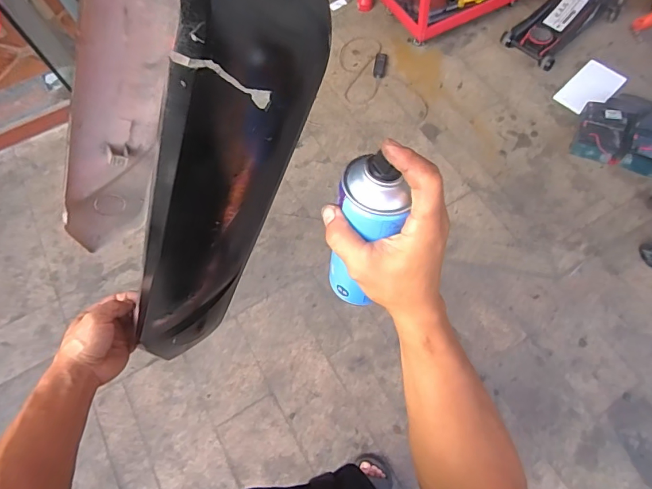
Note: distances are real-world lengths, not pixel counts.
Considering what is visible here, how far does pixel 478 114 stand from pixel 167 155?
154.9 centimetres

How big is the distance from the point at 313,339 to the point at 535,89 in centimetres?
129.9

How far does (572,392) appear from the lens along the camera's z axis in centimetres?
121.5

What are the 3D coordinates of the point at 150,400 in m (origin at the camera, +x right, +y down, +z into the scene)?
(-0.526, 0.476, 1.377)

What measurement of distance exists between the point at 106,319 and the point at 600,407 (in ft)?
4.233

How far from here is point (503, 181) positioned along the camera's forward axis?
152.1 cm

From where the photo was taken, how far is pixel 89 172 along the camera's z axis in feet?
2.098

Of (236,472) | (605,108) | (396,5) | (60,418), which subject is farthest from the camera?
(396,5)

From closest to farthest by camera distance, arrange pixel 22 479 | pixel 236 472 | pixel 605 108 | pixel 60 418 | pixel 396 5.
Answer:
pixel 22 479
pixel 60 418
pixel 236 472
pixel 605 108
pixel 396 5

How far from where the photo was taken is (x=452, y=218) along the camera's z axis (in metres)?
1.484

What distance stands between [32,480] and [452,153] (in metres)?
1.519

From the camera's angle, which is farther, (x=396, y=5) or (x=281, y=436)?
(x=396, y=5)

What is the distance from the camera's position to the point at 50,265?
1629 millimetres

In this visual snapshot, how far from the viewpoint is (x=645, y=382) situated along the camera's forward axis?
1.171 m

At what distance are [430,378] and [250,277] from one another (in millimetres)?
1240

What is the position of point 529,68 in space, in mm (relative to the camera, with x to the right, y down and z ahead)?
(837, -721, 1664)

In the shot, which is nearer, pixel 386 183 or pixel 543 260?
pixel 386 183

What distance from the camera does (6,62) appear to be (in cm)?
196.9

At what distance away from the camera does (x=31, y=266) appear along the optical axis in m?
1.627

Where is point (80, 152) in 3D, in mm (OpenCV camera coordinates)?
(-324, -123, 605)

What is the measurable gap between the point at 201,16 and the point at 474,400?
1.125 feet

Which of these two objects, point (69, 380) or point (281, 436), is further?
point (281, 436)

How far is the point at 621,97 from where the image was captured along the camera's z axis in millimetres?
1508
